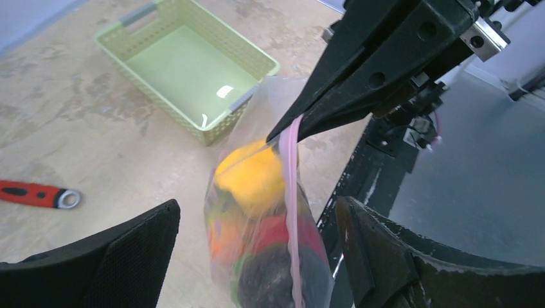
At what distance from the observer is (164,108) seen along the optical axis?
0.54m

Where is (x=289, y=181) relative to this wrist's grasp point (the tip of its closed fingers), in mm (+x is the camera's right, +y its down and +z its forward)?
(15, -10, 6)

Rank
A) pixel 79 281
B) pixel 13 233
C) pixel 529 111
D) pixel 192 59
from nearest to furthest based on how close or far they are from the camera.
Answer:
pixel 79 281
pixel 13 233
pixel 192 59
pixel 529 111

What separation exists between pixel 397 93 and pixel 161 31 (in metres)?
0.60

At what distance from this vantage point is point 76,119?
1.702 feet

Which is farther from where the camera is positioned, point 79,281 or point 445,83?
point 445,83

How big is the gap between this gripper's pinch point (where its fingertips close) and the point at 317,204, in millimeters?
388

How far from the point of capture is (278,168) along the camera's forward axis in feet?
0.56

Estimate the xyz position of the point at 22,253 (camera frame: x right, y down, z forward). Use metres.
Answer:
(-0.390, 0.150, 0.420)

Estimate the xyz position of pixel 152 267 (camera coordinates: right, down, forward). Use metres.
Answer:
(-0.047, 0.042, 0.103)

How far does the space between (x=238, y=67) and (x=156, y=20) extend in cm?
19.7

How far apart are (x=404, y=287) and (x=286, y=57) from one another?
2.113 ft

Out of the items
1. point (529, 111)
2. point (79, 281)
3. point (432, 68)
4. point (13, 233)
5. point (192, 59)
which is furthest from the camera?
point (529, 111)

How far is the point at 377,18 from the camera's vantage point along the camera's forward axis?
0.436 feet

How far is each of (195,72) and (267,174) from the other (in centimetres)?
49.4

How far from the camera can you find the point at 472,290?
1.91 inches

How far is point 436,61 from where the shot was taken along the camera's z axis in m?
0.16

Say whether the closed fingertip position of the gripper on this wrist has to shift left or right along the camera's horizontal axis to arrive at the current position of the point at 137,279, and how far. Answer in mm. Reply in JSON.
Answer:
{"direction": "left", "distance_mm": 39}

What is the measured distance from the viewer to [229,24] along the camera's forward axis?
674mm

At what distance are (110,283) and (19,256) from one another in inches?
19.66

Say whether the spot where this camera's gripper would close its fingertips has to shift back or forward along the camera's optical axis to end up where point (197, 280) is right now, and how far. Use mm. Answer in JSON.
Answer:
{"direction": "forward", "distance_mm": 293}

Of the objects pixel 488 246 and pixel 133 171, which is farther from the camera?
pixel 488 246

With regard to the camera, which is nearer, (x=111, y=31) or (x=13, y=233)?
(x=13, y=233)

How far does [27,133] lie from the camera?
0.49m

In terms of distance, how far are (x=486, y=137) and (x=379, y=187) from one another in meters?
0.32

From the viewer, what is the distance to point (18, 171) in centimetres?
46.6

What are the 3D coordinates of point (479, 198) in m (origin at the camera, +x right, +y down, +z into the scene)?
(0.422, 0.088, 0.569)
